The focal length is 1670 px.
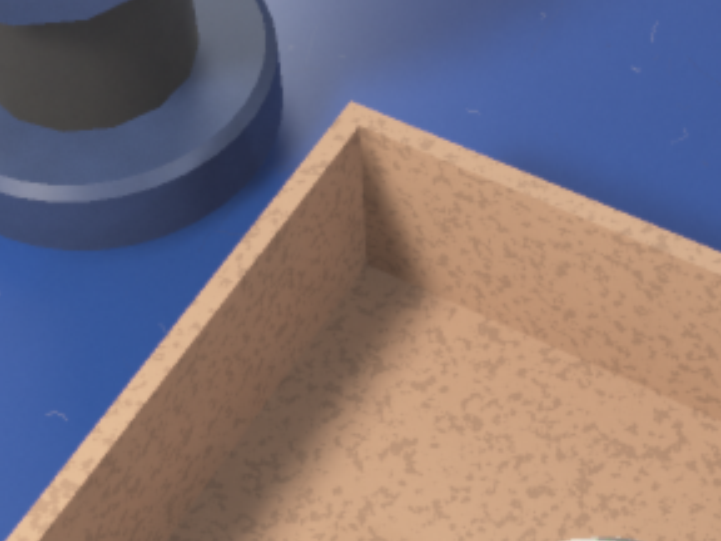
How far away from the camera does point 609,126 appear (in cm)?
63.0

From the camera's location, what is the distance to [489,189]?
0.522 m

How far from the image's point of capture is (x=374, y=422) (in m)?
0.551

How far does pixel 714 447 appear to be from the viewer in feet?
1.773

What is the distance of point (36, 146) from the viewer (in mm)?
587

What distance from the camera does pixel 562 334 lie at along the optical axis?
558 millimetres

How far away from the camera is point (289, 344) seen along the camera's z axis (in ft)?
1.820
